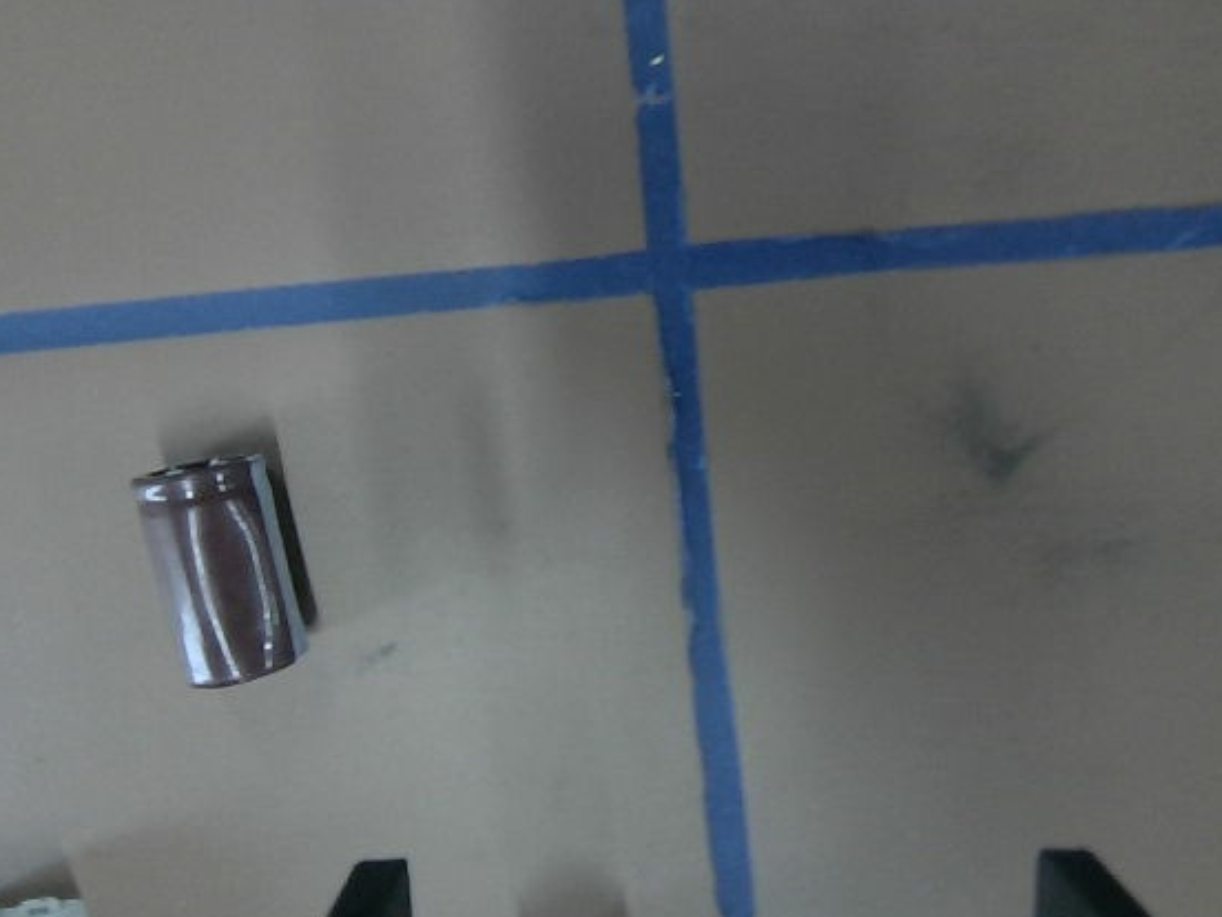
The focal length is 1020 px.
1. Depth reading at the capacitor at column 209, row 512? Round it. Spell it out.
nine inches
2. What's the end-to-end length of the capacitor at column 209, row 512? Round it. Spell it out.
two inches
